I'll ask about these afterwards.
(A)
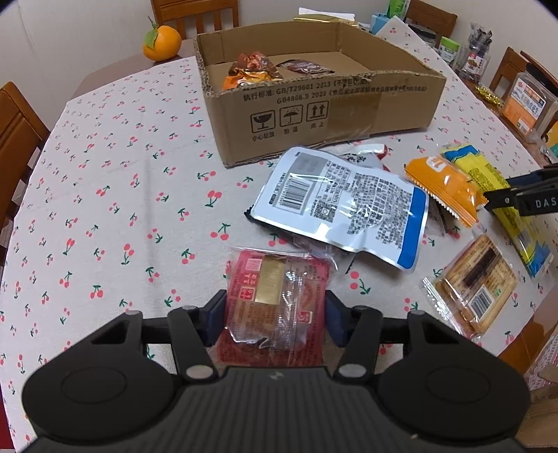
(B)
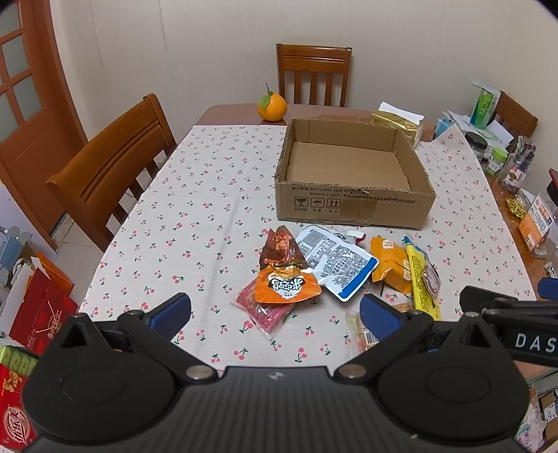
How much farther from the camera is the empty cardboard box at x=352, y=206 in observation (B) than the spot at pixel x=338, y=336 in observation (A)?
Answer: 0.264 m
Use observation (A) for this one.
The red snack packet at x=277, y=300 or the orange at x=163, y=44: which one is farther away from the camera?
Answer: the orange
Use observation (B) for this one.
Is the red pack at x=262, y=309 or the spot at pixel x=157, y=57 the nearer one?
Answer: the red pack at x=262, y=309
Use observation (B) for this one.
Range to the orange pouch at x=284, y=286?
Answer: 0.299 m
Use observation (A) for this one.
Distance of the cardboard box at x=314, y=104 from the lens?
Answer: 0.190 m
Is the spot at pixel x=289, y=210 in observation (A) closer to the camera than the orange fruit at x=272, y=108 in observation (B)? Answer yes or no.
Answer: yes
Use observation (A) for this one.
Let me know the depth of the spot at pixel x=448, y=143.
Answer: 0.251 m
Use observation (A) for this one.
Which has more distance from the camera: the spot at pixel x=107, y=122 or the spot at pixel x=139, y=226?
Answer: the spot at pixel x=107, y=122
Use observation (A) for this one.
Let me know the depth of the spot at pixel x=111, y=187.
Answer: 0.214 m
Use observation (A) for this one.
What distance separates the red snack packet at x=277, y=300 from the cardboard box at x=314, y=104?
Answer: 0.153 m
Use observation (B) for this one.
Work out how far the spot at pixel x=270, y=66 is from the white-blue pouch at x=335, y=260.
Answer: 1.273 m
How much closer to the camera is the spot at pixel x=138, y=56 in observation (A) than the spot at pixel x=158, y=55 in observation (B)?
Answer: 0.692 m
